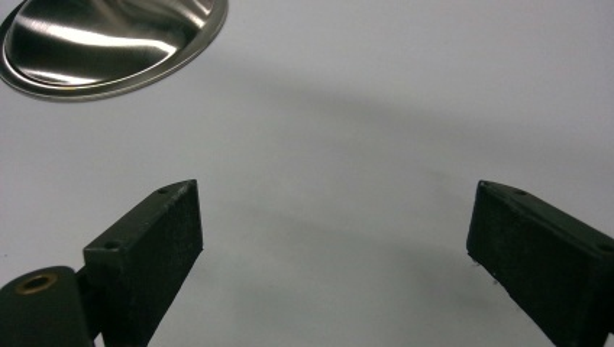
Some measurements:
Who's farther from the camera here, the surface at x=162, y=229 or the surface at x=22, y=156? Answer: surface at x=22, y=156
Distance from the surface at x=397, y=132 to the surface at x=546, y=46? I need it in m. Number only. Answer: 0.107
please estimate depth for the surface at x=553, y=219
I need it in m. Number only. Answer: 0.066
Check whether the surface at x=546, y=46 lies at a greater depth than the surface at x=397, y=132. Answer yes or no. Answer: Yes
